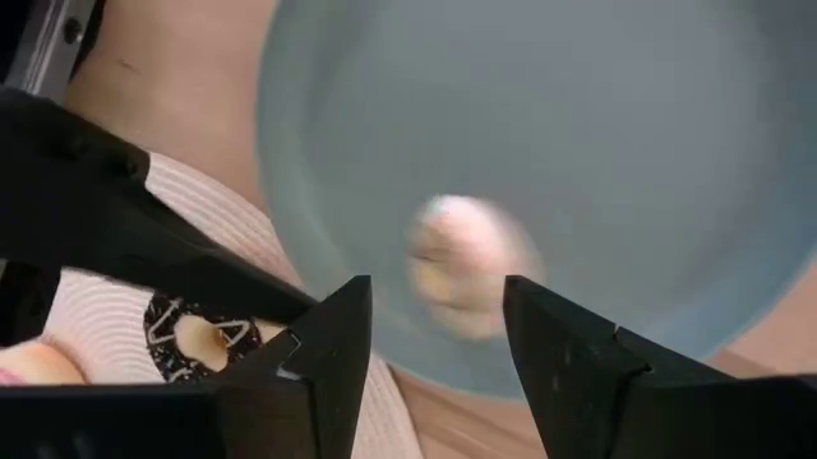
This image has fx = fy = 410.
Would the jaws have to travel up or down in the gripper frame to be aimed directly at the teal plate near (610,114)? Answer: Up
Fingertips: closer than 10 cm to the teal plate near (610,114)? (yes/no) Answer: Yes
